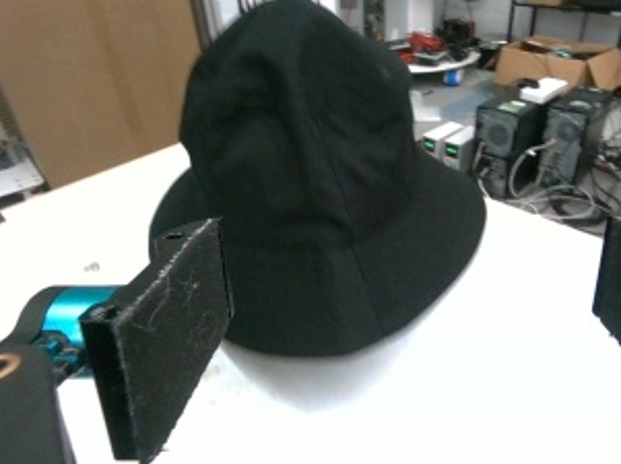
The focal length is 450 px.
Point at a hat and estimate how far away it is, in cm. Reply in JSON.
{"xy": [351, 215], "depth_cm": 27.0}
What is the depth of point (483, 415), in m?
0.314
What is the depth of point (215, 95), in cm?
26.6
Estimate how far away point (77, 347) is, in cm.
6.7
